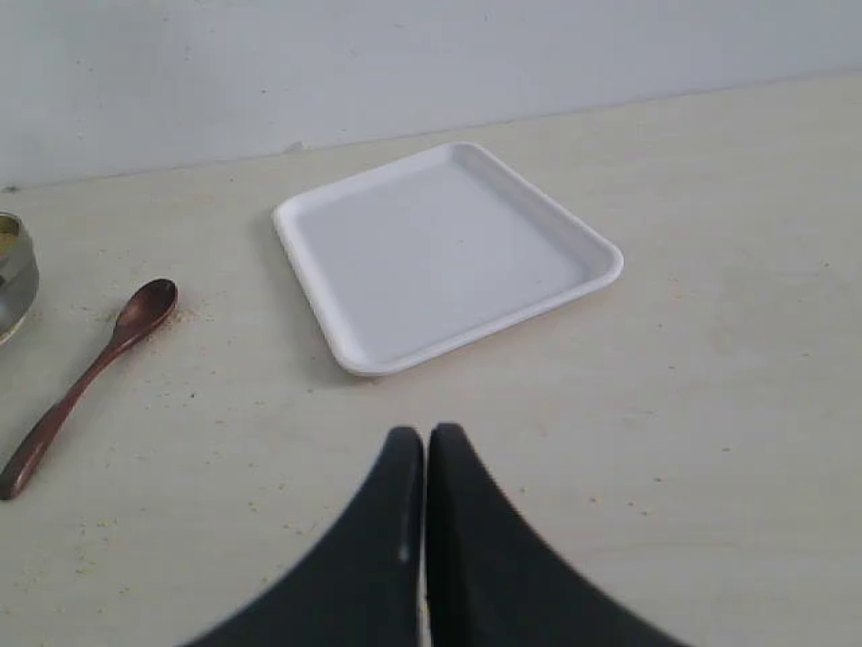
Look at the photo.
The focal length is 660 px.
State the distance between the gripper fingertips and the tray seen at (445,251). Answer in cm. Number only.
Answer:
37.3
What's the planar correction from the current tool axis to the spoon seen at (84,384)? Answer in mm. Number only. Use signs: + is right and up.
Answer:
[-211, -127]
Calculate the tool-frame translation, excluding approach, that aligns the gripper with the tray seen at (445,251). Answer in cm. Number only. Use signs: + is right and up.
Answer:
[1.7, -6.8]
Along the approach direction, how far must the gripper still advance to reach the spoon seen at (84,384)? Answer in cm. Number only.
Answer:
27.4
